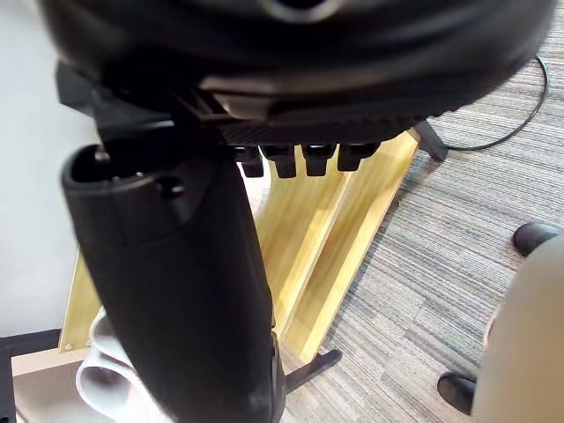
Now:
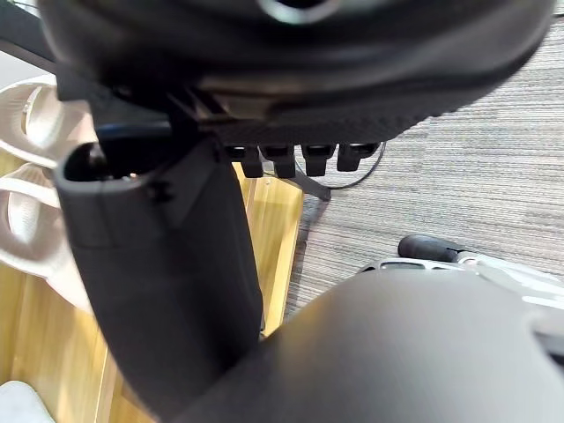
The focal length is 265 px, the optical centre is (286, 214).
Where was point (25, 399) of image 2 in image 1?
hidden
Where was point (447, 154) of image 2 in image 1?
out of view
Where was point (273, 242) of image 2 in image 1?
[367, 195]
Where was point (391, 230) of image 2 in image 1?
[512, 211]
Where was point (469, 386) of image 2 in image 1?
out of view
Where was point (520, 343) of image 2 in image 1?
out of view
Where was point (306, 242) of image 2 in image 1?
[399, 203]
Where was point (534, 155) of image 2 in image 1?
out of view
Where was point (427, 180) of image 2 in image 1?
out of view
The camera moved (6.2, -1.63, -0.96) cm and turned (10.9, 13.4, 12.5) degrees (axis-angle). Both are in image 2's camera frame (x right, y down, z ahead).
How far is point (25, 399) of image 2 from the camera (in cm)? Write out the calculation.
In image 1: hidden, so can't triangulate
Depth ≈ 29.5 cm
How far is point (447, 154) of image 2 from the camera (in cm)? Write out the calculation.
In image 1: out of view, so can't triangulate
Depth ≈ 52.0 cm
